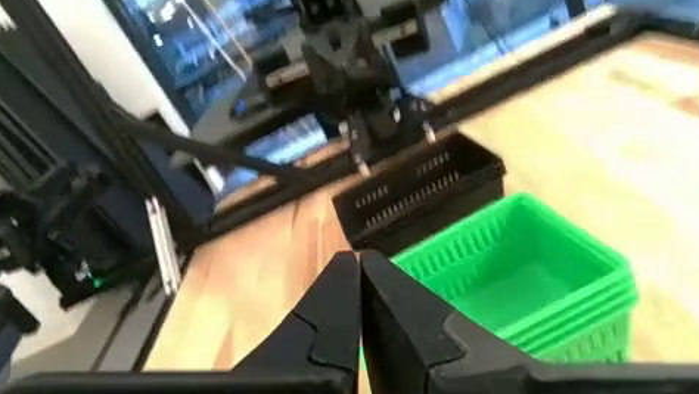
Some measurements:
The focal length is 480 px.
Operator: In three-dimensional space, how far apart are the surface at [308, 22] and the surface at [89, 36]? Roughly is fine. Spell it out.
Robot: Three hundred thirty-one centimetres
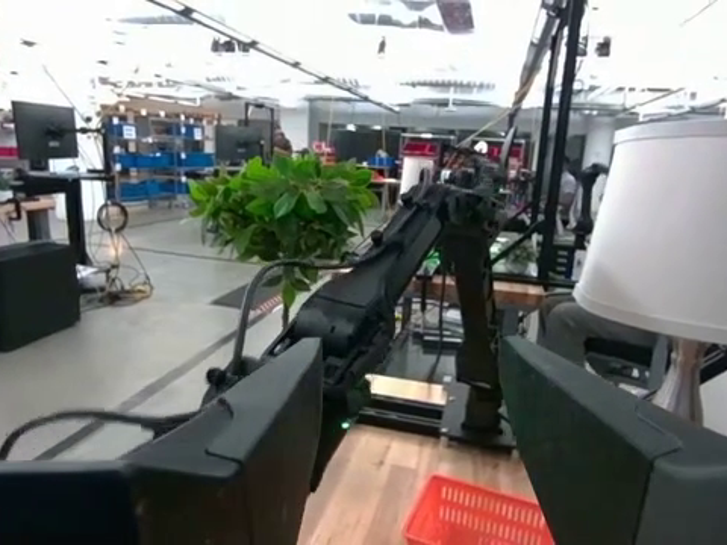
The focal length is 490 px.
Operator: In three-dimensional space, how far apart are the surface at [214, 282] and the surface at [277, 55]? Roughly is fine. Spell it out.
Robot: Two hundred sixty-seven centimetres
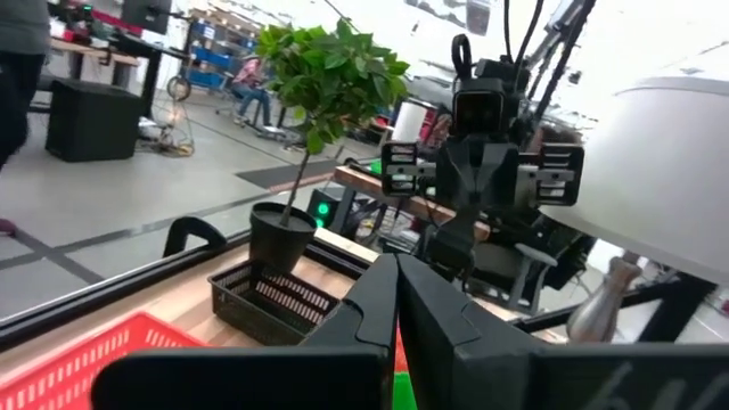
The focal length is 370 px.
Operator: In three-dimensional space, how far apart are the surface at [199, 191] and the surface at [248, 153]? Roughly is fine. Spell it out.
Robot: One hundred ninety centimetres
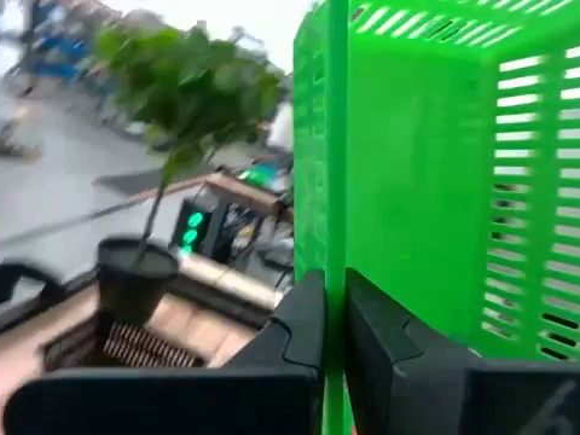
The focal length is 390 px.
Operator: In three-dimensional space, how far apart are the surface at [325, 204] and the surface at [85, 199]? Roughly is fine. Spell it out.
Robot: Three hundred fifty-seven centimetres
